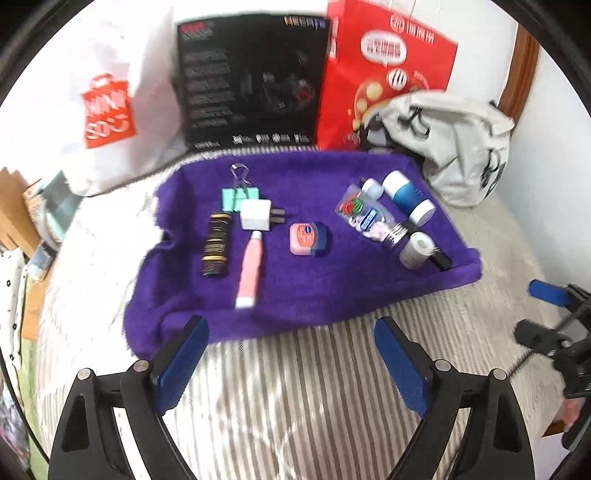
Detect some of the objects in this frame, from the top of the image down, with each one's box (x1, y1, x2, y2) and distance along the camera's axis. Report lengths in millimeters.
white plastic bag: [379, 91, 515, 207], 225 mm
purple towel: [124, 152, 481, 359], 218 mm
teal binder clip: [222, 163, 259, 212], 247 mm
blue white bottle: [382, 171, 436, 227], 241 mm
clear plastic bottle: [335, 185, 407, 251], 231 mm
white power adapter: [240, 199, 285, 231], 221 mm
pink tube: [235, 231, 263, 309], 186 mm
white tape roll: [399, 232, 435, 270], 208 mm

